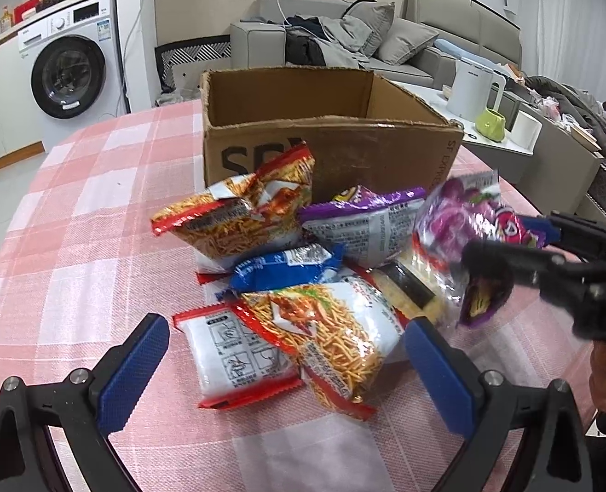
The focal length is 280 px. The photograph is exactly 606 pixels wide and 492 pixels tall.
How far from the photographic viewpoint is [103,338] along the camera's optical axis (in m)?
0.169

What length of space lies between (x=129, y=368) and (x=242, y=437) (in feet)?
0.352

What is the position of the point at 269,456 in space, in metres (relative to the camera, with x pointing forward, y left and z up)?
(0.136, 0.018, -0.129)

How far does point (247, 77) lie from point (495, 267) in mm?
310

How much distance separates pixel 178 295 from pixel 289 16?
2.160m

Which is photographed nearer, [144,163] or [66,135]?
[144,163]

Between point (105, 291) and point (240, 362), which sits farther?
point (105, 291)

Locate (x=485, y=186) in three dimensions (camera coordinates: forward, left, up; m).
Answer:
(0.153, -0.118, 0.036)

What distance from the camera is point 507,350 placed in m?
0.195

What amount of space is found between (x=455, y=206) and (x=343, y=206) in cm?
7.1

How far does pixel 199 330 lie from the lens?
0.163m

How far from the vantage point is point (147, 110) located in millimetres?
466

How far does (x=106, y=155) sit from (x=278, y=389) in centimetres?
40.6

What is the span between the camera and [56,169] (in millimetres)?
312

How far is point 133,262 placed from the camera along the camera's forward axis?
0.220 meters

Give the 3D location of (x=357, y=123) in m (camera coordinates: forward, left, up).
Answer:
(0.189, -0.040, 0.088)

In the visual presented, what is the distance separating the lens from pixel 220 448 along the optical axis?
13.6 centimetres

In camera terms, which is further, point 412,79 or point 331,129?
point 412,79

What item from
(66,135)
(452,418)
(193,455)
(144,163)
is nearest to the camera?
(452,418)

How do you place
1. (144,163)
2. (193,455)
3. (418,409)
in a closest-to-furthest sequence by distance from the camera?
(193,455) → (418,409) → (144,163)

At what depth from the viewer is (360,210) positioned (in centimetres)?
18.1

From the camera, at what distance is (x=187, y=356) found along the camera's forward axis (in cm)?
17.4

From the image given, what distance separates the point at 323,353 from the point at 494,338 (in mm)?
179
